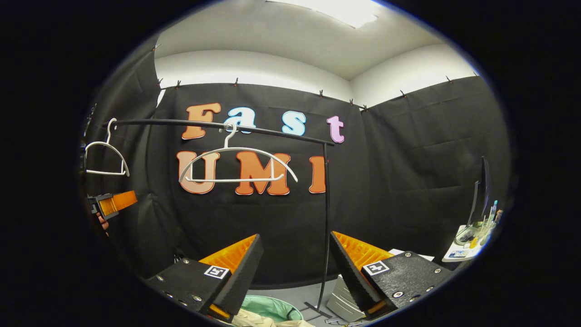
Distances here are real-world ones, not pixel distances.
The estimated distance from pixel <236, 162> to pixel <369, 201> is 4.5 feet.
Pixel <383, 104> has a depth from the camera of 4.1 feet.
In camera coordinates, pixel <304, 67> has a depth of 6.3 feet.
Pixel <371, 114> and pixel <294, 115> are 3.2 feet apart.
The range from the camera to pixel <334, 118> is 4.4 feet.
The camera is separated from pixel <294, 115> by 3.9 feet.
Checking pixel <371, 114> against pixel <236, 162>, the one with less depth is pixel <236, 162>.
